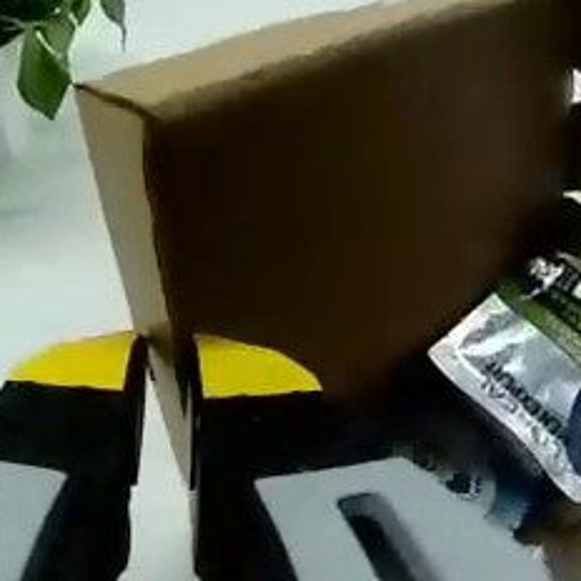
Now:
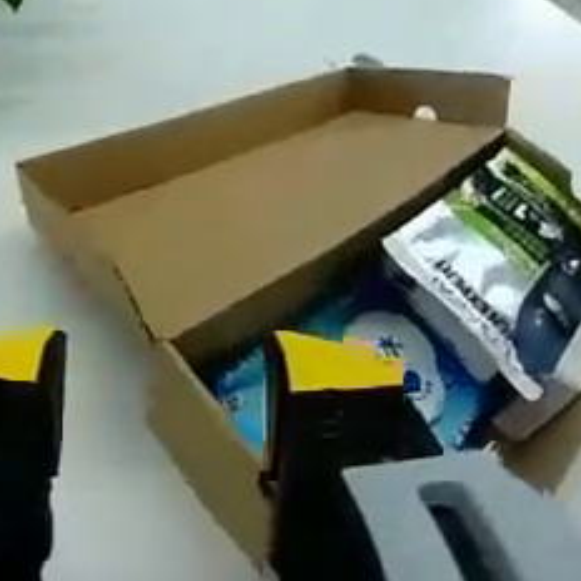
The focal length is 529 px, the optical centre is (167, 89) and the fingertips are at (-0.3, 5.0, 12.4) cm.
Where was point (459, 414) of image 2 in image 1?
[509, 511]
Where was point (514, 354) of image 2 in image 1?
[564, 453]
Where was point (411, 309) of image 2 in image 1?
[466, 406]
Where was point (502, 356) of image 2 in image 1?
[550, 458]
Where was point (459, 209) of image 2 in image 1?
[513, 300]
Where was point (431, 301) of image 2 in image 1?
[481, 408]
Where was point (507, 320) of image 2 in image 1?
[559, 418]
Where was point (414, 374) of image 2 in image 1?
[464, 473]
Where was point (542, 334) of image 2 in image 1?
out of view
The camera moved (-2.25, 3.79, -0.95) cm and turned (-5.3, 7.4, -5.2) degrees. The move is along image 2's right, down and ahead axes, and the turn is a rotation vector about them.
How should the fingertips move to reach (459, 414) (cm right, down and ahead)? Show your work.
Match in image 1: (509, 511)
Lens distortion: too large to triangulate
Depth by eye ≈ 20.1 cm
Right of the camera ≈ 14.9 cm
Down from the camera ≈ 16.6 cm
From the fingertips = (right, down, depth) − fingertips = (14.9, 16.6, 20.1) − (-0.3, 5.0, 12.4) = (15.2, 11.6, 7.7) cm
Is that point where the fingertips would close? no
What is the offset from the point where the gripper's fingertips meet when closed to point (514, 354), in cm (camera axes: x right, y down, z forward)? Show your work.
Match in image 1: (564, 453)
Lens distortion: too large to triangulate
Depth by eye ≈ 19.1 cm
Right of the camera ≈ 16.8 cm
Down from the camera ≈ 12.8 cm
From the fingertips = (right, down, depth) − fingertips = (16.8, 12.8, 19.1) − (-0.3, 5.0, 12.4) = (17.1, 7.8, 6.7) cm
Is that point where the fingertips would close? no
